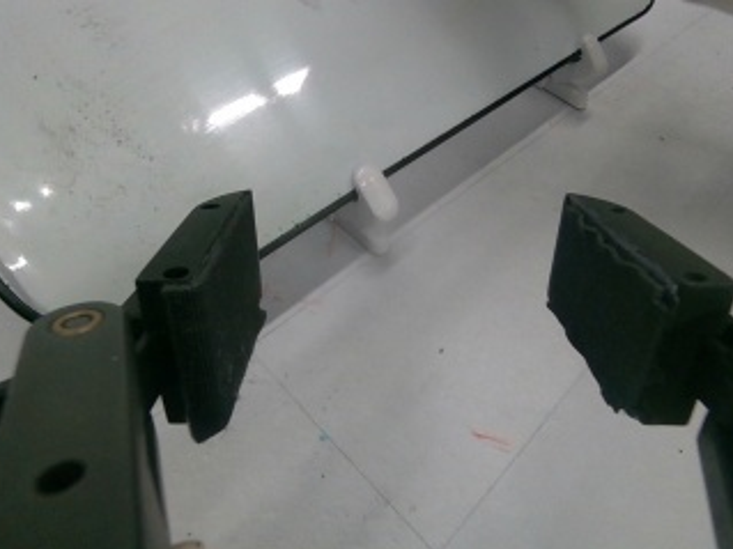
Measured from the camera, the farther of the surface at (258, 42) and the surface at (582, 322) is the surface at (258, 42).
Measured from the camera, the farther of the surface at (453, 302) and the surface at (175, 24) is the surface at (453, 302).
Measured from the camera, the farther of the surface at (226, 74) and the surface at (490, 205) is the surface at (490, 205).
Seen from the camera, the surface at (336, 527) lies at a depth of 5.9 inches.
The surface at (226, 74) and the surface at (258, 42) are 0.7 inches apart.
